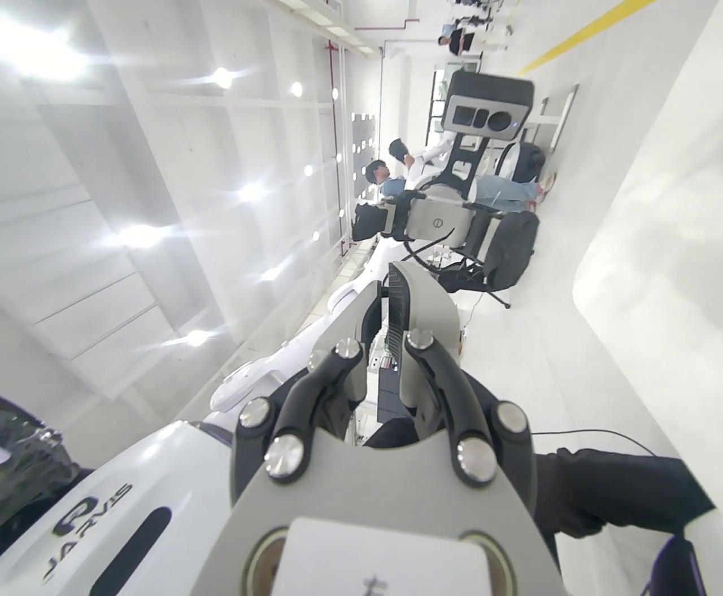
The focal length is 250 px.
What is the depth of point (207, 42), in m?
3.553
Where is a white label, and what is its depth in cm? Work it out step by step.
Pixel: (327, 557)
Edges: (282, 557), (485, 557)
Size in the image = 485 - 282 = 203 px
Physical size ≈ 3.5 cm
Depth = focal length * physical size / size in the image = 250 * 3.5 / 203 = 4.3 cm
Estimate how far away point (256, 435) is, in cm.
6.4
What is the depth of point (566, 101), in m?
2.123
